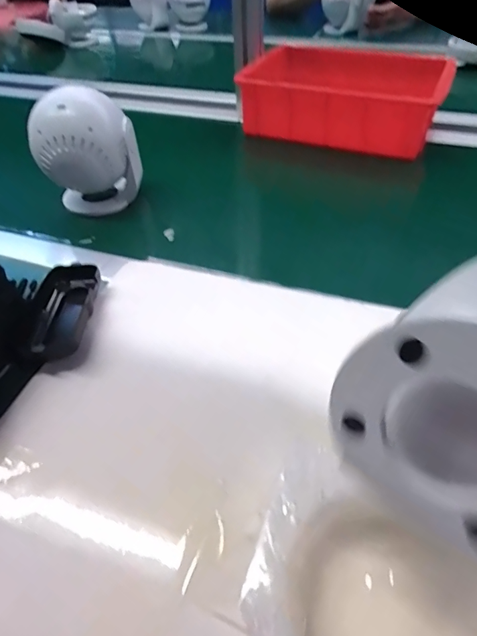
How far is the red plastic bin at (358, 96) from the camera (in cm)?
65.0
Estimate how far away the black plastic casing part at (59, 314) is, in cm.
38.2
